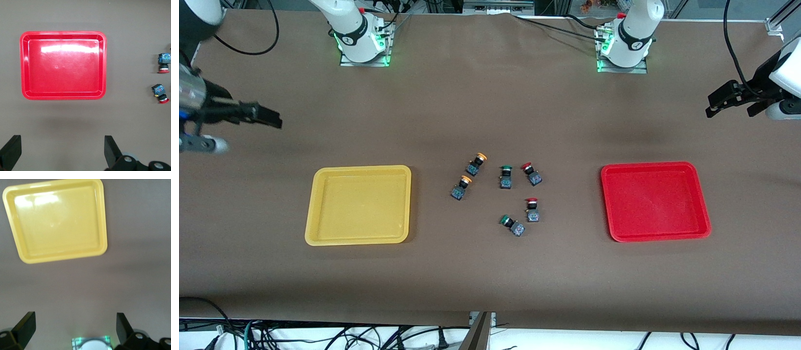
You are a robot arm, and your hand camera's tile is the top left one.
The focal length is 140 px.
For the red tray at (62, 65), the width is 33.8 cm.
